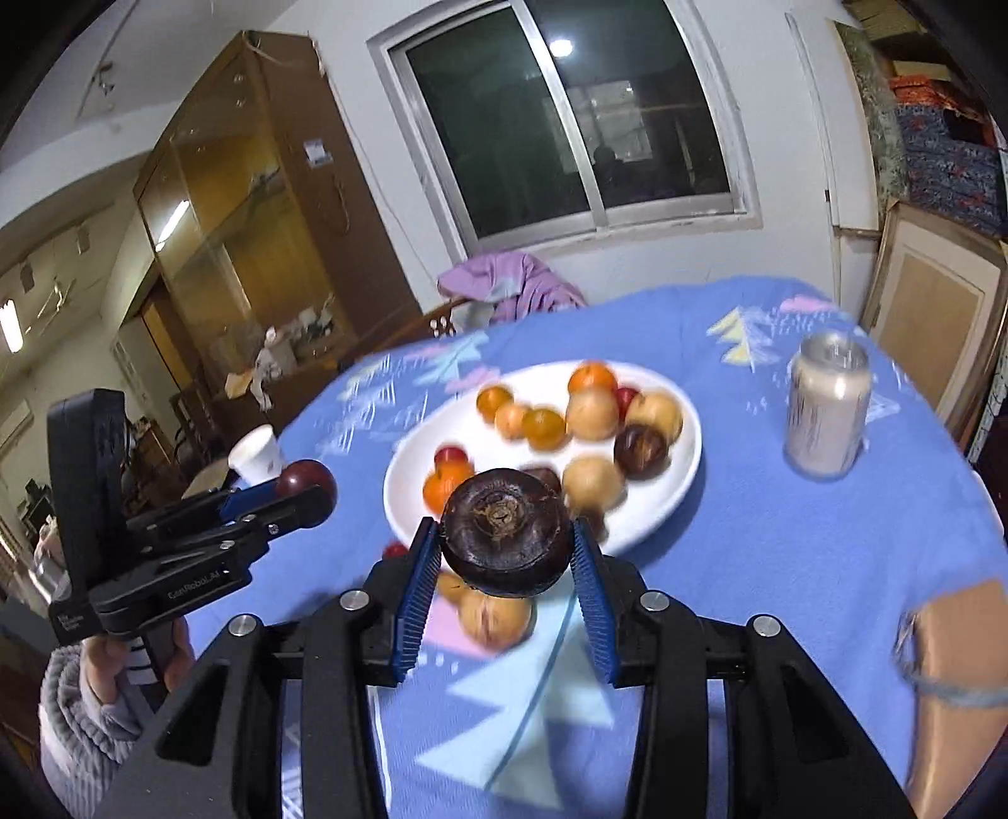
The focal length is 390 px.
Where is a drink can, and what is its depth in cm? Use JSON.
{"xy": [831, 373], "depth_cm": 17.8}
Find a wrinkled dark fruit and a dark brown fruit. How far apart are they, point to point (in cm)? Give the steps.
Wrinkled dark fruit: pixel (505, 527), depth ≈ 11.1 cm
Dark brown fruit: pixel (638, 447), depth ≈ 26.0 cm
Difference in the image plane ≈ 9.4 cm
Depth difference = 26.0 - 11.1 = 14.9 cm
Distance = sqrt(difference in the image plane^2 + depth difference^2) = sqrt(9.4^2 + 14.9^2) = 17.6 cm
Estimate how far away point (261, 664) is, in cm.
5.6
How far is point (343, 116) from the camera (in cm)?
107.5
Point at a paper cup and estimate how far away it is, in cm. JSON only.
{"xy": [257, 458], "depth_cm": 38.9}
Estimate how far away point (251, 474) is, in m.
0.394
